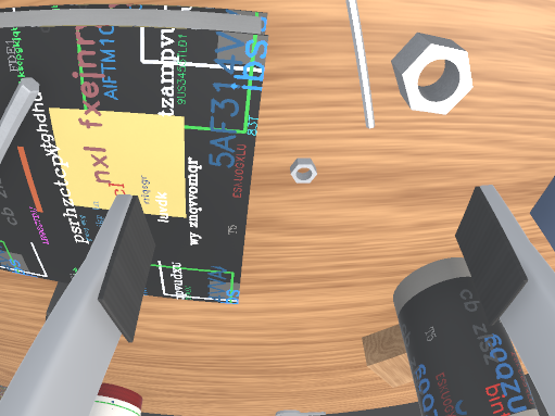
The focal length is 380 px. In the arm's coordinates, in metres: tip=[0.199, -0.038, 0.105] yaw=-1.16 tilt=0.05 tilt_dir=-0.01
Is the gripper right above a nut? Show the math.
Nut: pixel (306, 175)
Spot straight below the gripper: (299, 140)
Error right in the image ≈ 0.003 m
Error up in the image ≈ -0.016 m
Image right, in the arm's axes = (cos(yaw), sin(yaw)) = (cos(-1.16), sin(-1.16)) = (0.399, -0.917)
Image up, in the arm's axes = (-sin(yaw), cos(yaw)) = (0.917, 0.399)
Move = error right × image right + error up × image up = 0.003 × (0.399, -0.917) + (-0.016) × (0.917, 0.399) = (-0.013, -0.009) m
New position = tip + move = (0.199, -0.038) + (-0.013, -0.009) = (0.186, -0.047) m
Distance to move = √((-0.013)² + (-0.009)²) = 0.016 m
Lined up (within 0.02 m)? 0.016 < 0.02, so yes
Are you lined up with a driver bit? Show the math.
Driver bit: pixel (360, 54)
Spot straight below the gripper: (299, 140)
Error right in the image ≈ 0.021 m
Error up in the image ≈ 0.038 m
Image right, in the arm's axes = (cos(yaw), sin(yaw)) = (cos(-1.16), sin(-1.16)) = (0.399, -0.917)
Image up, in the arm's axes = (-sin(yaw), cos(yaw)) = (0.917, 0.399)
Move = error right × image right + error up × image up = 0.021 × (0.399, -0.917) + 0.038 × (0.917, 0.399) = (0.043, -0.004) m
New position = tip + move = (0.199, -0.038) + (0.043, -0.004) = (0.242, -0.042) m
Distance to move = √(0.043² + (-0.004)²) = 0.043 m
Lined up (within 0.02 m)? 0.043 ≥ 0.02, so no
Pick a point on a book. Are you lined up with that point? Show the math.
Book: pixel (75, 134)
Spot straight below the gripper: (299, 140)
Error right in the image ≈ -0.077 m
Error up in the image ≈ 0.025 m
Image right, in the arm's axes = (cos(yaw), sin(yaw)) = (cos(-1.16), sin(-1.16)) = (0.399, -0.917)
Image up, in the arm's axes = (-sin(yaw), cos(yaw)) = (0.917, 0.399)
Move = error right × image right + error up × image up = -0.077 × (0.399, -0.917) + 0.025 × (0.917, 0.399) = (-0.008, 0.081) m
New position = tip + move = (0.199, -0.038) + (-0.008, 0.081) = (0.191, 0.043) m
Distance to move = √((-0.008)² + 0.081²) = 0.081 m
Lined up (within 0.02 m)? 0.081 ≥ 0.02, so no
